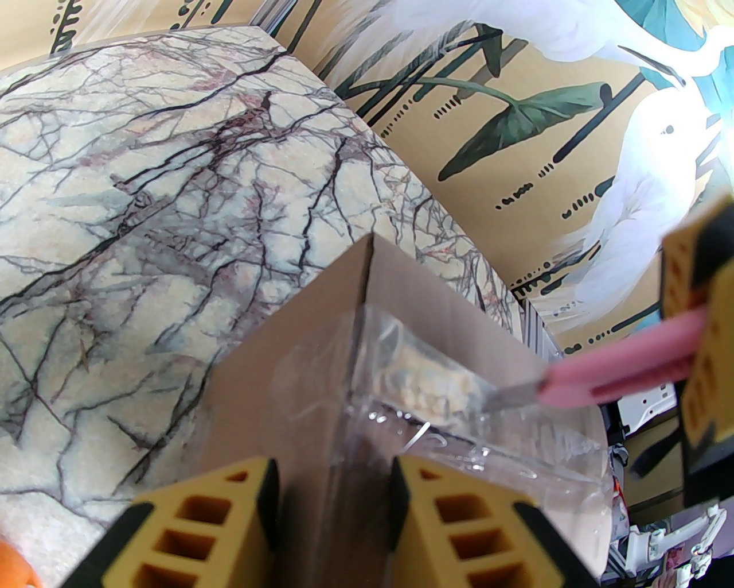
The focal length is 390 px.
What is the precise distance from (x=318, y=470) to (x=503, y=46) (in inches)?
24.59

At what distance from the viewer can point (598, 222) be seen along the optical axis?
0.545 m

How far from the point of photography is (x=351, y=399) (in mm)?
94

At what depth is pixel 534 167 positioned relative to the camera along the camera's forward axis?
55.3cm

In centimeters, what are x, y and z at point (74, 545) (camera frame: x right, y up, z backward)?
(-14.2, -14.5, -12.8)

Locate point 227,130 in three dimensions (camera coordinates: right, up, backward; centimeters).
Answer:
(-11.0, 15.8, -36.5)

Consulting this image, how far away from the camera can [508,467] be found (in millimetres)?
115

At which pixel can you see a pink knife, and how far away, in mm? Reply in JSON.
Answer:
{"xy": [607, 372], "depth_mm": 76}

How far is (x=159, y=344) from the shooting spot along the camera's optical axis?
0.228 m

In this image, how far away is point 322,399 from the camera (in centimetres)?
10.1

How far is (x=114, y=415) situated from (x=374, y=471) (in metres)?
0.173

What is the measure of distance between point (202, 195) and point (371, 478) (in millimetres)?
279

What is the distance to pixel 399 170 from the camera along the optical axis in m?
0.568

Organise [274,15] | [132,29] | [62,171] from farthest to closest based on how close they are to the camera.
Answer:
[274,15]
[132,29]
[62,171]

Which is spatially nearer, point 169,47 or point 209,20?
point 169,47

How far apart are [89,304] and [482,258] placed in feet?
1.900

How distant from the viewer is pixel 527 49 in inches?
17.68
